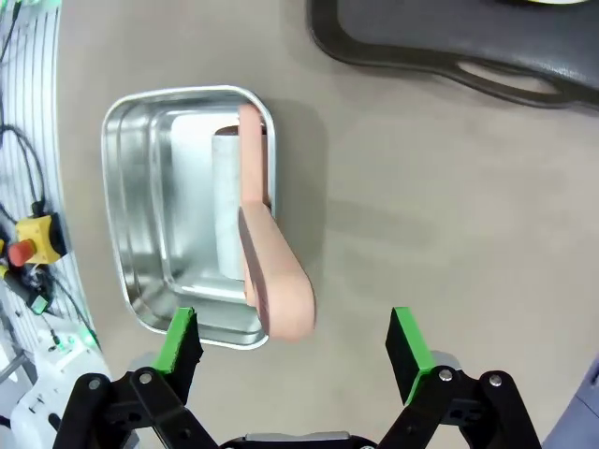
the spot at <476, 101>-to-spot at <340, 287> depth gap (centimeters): 6.5
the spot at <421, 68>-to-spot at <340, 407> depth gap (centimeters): 13.4
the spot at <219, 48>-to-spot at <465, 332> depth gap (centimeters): 4.3
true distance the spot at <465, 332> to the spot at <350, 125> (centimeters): 20.4
